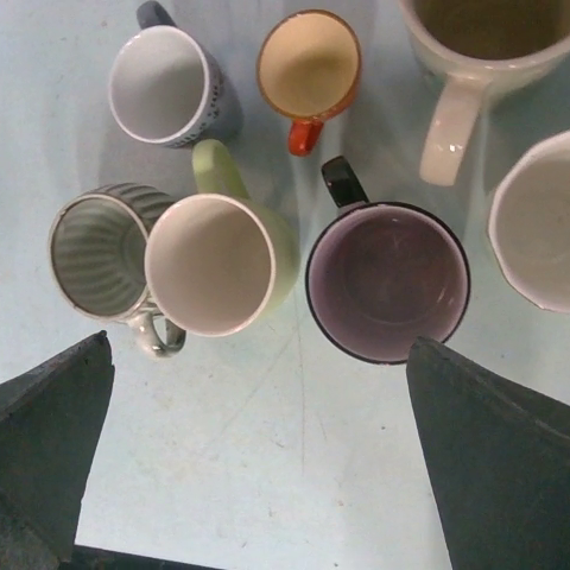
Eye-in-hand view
Looking at the orange handle, you'd find the gripper off to the left in this shot.
Sideways direction for the small orange cup to reach alignment with the gripper, in image terms: left.
